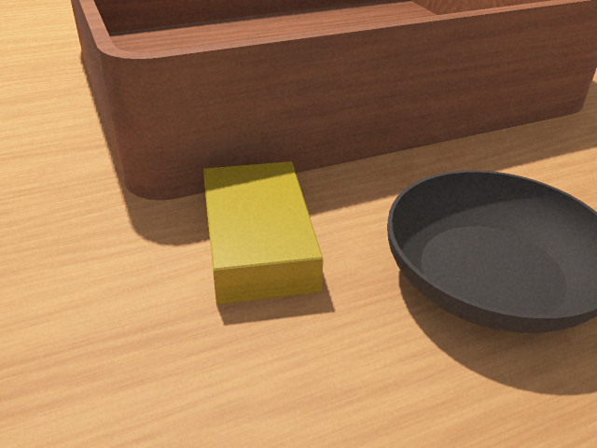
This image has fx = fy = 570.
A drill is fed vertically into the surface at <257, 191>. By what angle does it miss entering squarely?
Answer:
0°
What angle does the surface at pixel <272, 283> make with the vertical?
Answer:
0°
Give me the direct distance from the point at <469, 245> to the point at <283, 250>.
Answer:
11 cm
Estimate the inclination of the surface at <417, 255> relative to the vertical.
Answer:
61°
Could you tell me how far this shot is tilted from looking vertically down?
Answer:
52°
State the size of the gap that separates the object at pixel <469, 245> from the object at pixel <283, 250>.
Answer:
4 cm
